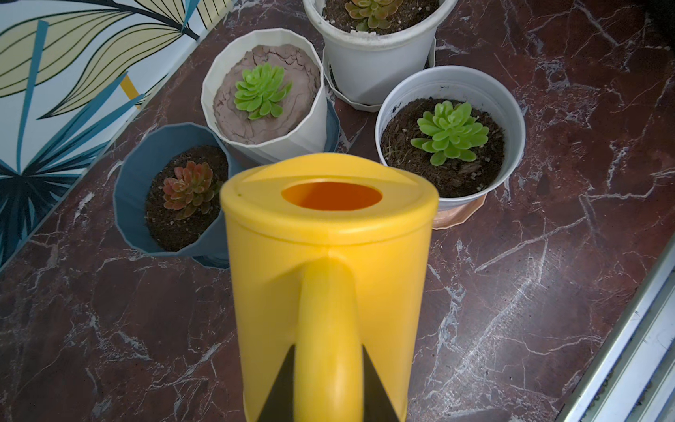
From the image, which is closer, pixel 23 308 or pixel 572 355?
pixel 572 355

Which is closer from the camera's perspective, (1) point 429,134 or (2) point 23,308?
(1) point 429,134

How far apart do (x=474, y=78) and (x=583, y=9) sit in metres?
0.29

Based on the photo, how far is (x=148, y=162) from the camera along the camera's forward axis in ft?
0.99

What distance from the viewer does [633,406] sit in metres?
0.29

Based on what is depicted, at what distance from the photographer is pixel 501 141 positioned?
270 mm

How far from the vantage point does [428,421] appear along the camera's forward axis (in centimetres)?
31.2

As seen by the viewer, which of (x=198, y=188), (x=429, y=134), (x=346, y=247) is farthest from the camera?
(x=198, y=188)

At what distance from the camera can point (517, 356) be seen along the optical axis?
1.033ft

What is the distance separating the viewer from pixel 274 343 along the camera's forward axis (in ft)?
0.33

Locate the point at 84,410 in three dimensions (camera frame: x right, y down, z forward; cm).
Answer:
(-35.1, 25.8, 35.7)

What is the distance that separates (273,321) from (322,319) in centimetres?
3.8

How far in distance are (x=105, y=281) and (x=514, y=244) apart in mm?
578

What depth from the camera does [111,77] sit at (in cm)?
41.5

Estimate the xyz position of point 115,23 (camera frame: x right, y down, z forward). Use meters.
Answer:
(-0.338, -0.268, 0.382)

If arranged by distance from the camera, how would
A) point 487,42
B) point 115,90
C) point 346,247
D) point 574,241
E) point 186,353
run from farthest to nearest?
point 115,90 → point 487,42 → point 186,353 → point 574,241 → point 346,247

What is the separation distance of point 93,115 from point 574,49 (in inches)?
29.25

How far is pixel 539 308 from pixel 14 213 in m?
0.78

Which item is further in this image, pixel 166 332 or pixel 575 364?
pixel 166 332

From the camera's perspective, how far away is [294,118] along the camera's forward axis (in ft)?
0.95

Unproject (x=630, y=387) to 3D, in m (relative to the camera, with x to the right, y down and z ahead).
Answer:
(0.307, 0.173, 0.298)

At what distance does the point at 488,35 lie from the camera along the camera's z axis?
1.311 feet

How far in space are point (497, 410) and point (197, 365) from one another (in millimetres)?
366
